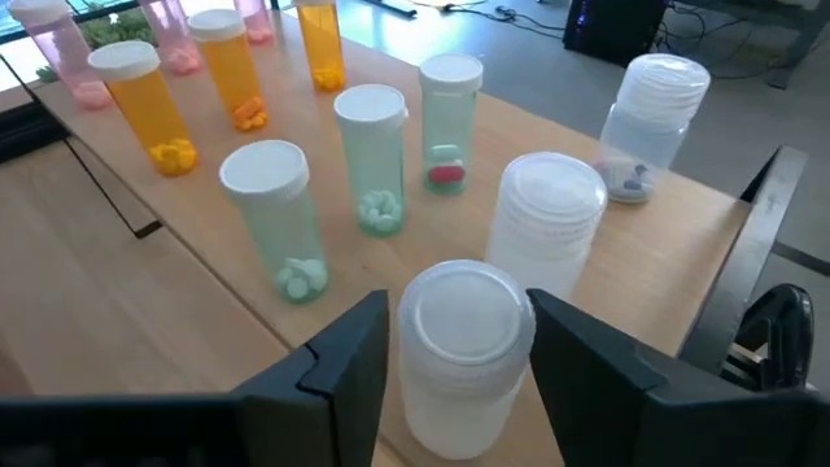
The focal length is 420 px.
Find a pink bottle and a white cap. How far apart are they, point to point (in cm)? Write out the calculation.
Pink bottle: pixel (56, 25), depth ≈ 23.7 cm
White cap: pixel (122, 60), depth ≈ 17.8 cm
Offset across the image ≈ 9.2 cm
Depth offset = 23.7 − 17.8 = 5.9 cm
Straight-line distance = √(offset across the image² + depth offset²) = √(9.2² + 5.9²) = 10.9 cm
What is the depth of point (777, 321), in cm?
26.9
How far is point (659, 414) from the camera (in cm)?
5.5
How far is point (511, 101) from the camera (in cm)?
209.1
